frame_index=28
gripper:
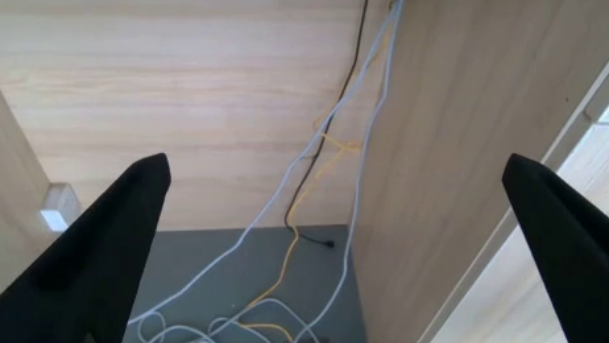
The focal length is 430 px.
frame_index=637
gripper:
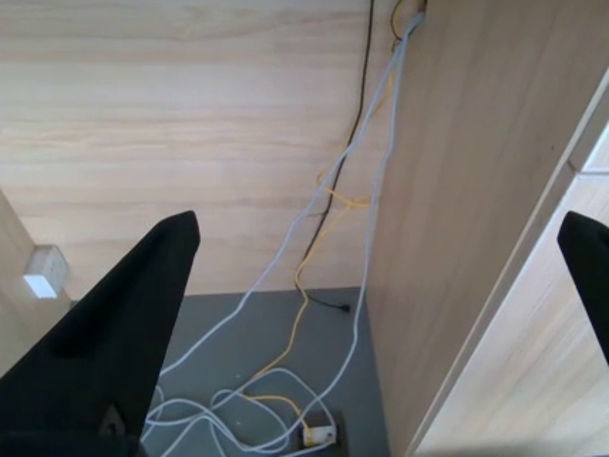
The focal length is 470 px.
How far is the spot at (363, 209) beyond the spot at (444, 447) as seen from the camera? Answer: 25.5 cm.
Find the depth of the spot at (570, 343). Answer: 49.3 cm.
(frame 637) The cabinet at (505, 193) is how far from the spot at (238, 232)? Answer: 67.8 cm.
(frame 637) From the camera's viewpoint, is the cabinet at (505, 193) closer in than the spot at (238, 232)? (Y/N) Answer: Y.
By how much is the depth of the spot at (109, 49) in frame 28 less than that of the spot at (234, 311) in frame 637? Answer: 35.1 cm.
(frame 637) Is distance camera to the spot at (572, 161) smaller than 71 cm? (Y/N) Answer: Y.
